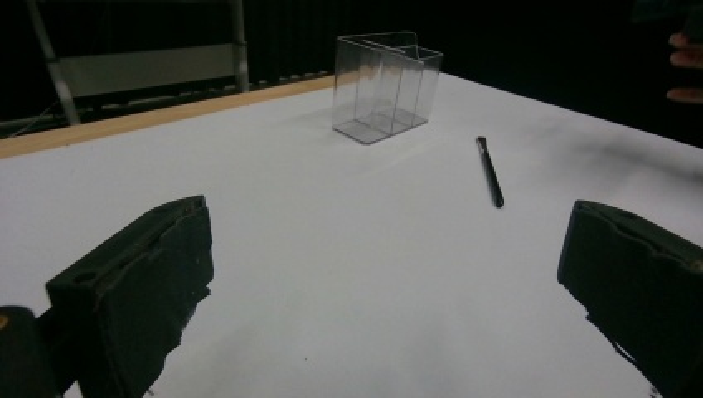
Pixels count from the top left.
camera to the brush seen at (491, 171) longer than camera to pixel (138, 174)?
yes
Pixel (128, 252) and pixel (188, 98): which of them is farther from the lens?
pixel (188, 98)
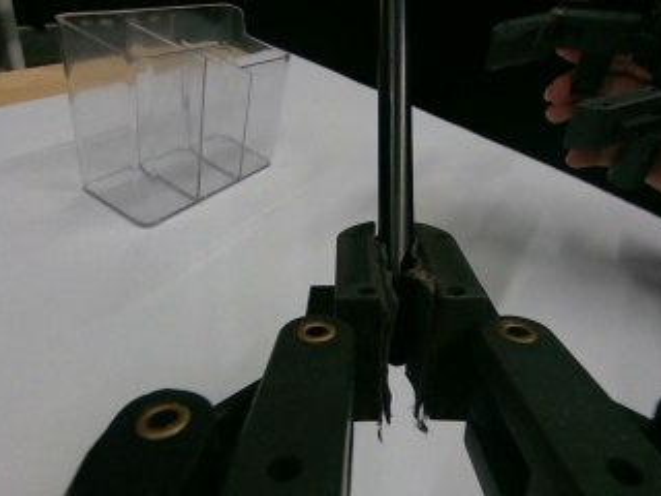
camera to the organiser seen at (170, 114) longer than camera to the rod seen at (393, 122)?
yes
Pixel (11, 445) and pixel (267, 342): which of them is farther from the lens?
pixel (267, 342)
